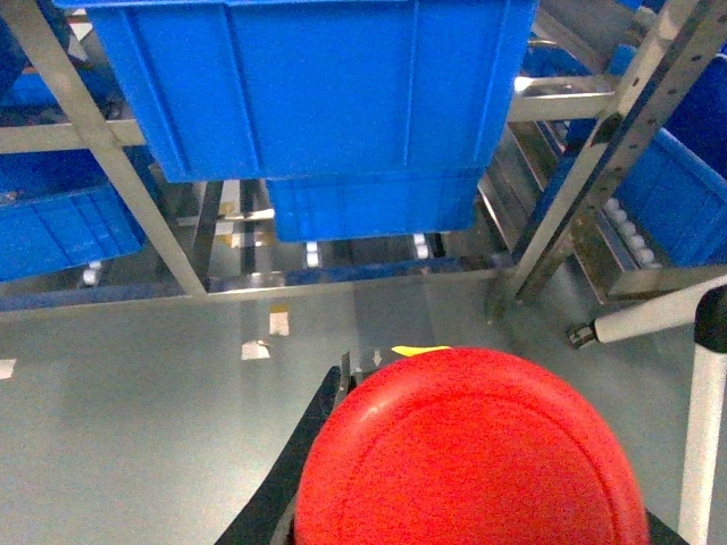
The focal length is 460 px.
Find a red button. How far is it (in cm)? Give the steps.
Pixel: (471, 455)
Edge pixels: (312, 446), (620, 446)
Span in the image = 620 − 312 = 308 px
Actual span ≈ 4.3 cm
Distance = focal length × actual span ÷ span in the image = 460 × 4.3 ÷ 308 = 6.4 cm
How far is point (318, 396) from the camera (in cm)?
9.0
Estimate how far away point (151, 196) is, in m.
0.646
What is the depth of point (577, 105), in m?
0.584
